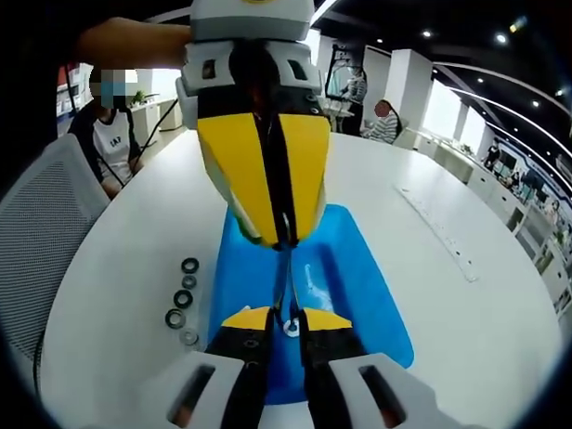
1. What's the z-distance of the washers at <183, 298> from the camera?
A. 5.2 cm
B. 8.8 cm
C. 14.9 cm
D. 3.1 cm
C
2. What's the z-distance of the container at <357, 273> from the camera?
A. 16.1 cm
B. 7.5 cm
A
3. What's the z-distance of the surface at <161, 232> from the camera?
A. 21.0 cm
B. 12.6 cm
A
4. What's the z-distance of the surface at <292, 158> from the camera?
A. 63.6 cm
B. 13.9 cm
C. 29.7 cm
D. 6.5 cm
D
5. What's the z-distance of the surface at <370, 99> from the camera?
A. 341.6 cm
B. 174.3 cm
A
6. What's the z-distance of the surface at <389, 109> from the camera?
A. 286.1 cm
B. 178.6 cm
B
